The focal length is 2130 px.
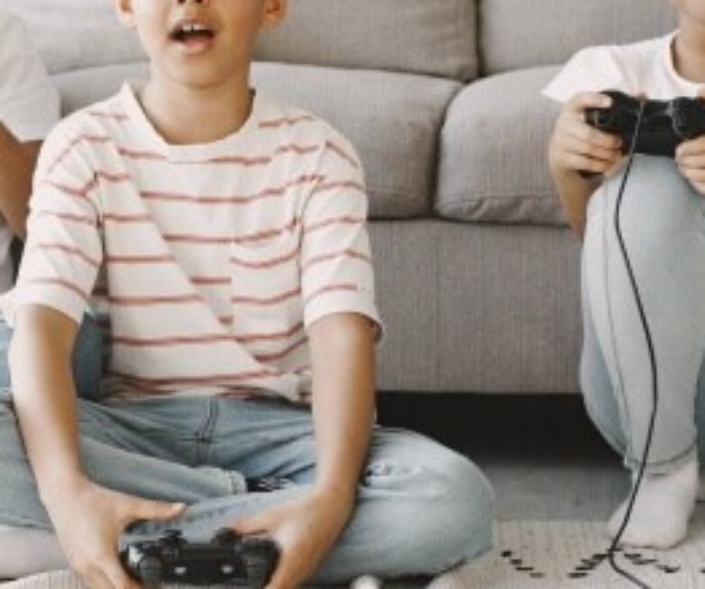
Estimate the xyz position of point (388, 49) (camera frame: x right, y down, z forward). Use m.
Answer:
(0.05, -0.35, 3.05)

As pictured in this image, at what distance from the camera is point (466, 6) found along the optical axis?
3116 millimetres

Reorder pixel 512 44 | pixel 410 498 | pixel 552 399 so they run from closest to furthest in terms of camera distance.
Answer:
pixel 410 498
pixel 552 399
pixel 512 44

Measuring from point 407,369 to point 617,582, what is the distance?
578 millimetres

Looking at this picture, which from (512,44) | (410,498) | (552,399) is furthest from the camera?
(512,44)

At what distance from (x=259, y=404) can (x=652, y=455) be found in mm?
405

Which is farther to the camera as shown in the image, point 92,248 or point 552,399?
point 552,399

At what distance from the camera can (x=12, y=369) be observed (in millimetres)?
1991

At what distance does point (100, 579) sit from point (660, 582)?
0.52 meters

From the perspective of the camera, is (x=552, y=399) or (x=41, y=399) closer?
(x=41, y=399)

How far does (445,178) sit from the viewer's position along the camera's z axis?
250 cm

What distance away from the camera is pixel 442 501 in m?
1.94

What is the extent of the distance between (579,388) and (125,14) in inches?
28.7

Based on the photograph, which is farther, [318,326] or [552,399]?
[552,399]

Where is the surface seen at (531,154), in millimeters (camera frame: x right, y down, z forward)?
(206, -161, 2459)

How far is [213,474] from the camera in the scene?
79.1 inches

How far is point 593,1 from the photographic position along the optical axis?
3014mm

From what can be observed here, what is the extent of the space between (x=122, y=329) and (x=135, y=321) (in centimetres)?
2

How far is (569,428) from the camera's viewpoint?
273cm

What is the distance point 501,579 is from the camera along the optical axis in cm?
200

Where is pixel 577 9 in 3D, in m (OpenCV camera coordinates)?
(0.32, -0.41, 3.02)

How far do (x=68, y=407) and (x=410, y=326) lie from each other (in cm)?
65

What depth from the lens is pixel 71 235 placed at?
2038 mm
